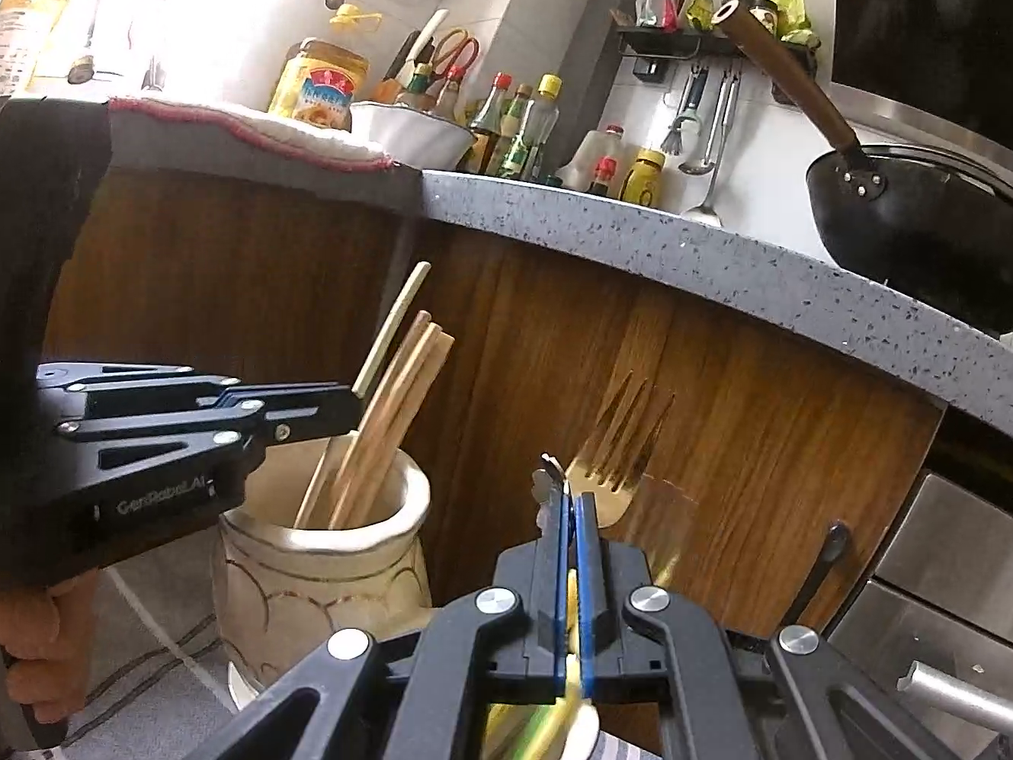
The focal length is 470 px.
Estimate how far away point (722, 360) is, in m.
0.283
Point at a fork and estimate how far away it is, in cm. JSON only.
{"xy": [608, 465], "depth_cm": 17.2}
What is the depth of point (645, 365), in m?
0.311
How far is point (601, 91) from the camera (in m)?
0.874
